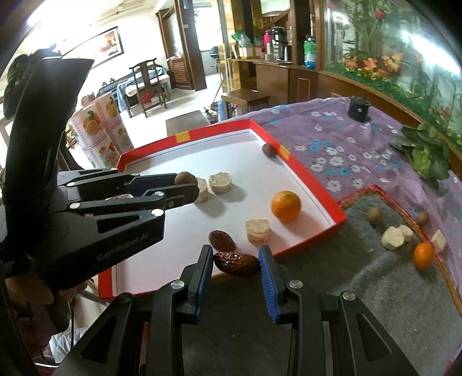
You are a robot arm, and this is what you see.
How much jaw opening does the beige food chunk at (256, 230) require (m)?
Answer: 0.024 m
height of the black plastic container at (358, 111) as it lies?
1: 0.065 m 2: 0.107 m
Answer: 1
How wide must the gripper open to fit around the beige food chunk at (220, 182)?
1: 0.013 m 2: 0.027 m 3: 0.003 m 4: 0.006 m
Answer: 2
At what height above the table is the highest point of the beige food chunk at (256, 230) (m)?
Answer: 0.021 m
